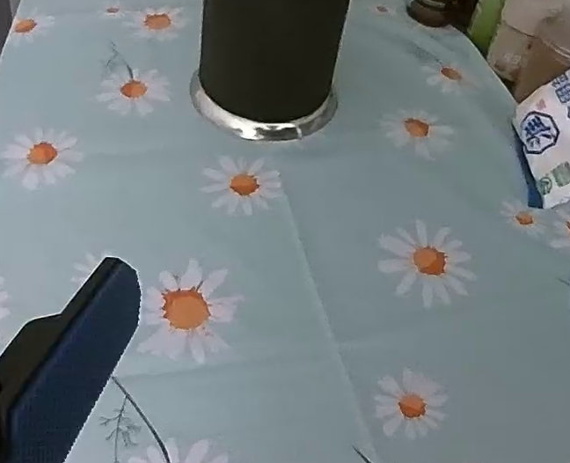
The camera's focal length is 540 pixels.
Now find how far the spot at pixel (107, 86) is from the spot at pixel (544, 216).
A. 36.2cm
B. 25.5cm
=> A
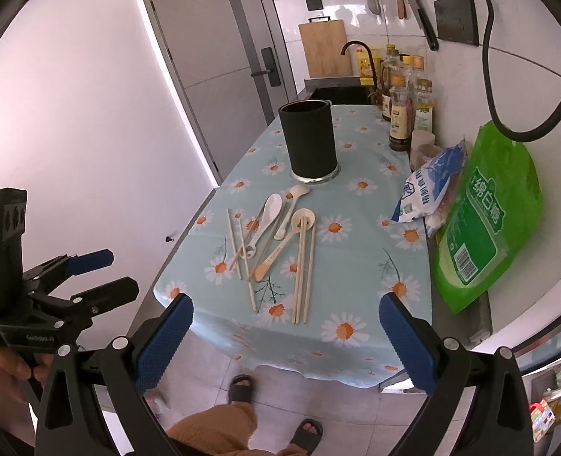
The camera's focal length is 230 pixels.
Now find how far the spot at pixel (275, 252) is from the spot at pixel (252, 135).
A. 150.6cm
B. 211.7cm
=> A
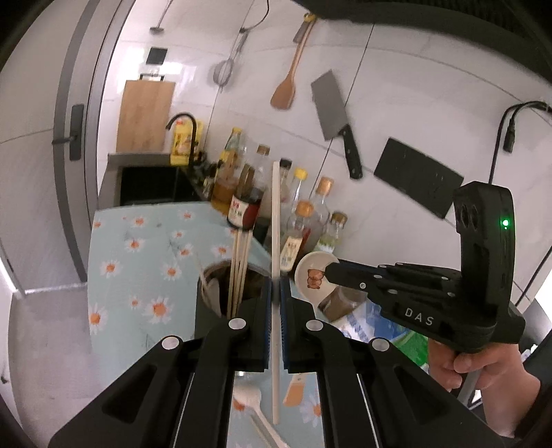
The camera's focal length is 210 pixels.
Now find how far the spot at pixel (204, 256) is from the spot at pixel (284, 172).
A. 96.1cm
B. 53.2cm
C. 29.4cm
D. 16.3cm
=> C
